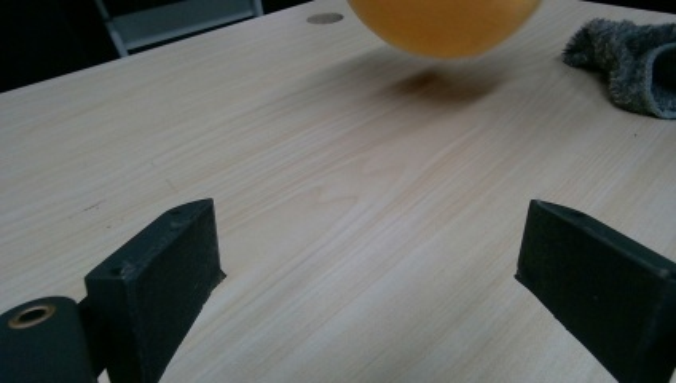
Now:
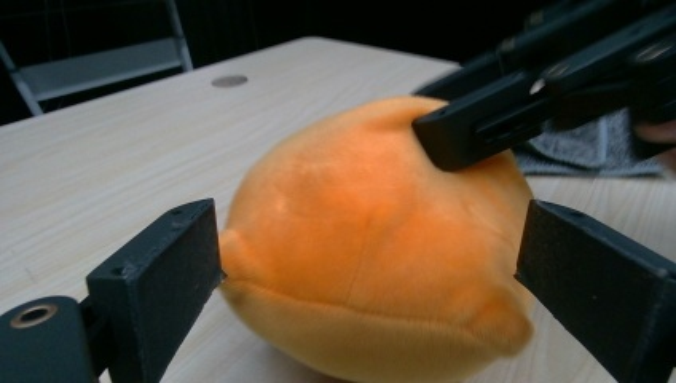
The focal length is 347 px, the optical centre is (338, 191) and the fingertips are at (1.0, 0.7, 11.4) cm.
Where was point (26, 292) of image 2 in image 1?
[167, 201]
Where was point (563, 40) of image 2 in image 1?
out of view
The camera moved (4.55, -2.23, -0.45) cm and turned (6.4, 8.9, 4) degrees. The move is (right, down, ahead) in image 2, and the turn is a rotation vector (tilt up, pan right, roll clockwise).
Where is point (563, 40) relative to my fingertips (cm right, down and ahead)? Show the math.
In image 1: out of view, so can't triangulate
Depth ≈ 13.7 cm
Right of the camera = (x − centre x) × depth ÷ focal length = (563 − 338) × 13.7 ÷ 347 = 8.9 cm
Down from the camera = (y − centre y) × depth ÷ focal length = (40 − 191) × 13.7 ÷ 347 = -6.0 cm
From the fingertips = (right, down, depth) − fingertips = (8.9, -6.0, 13.7) − (1.0, 0.7, 11.4) = (7.9, -6.7, 2.3) cm
Between the fingers? no
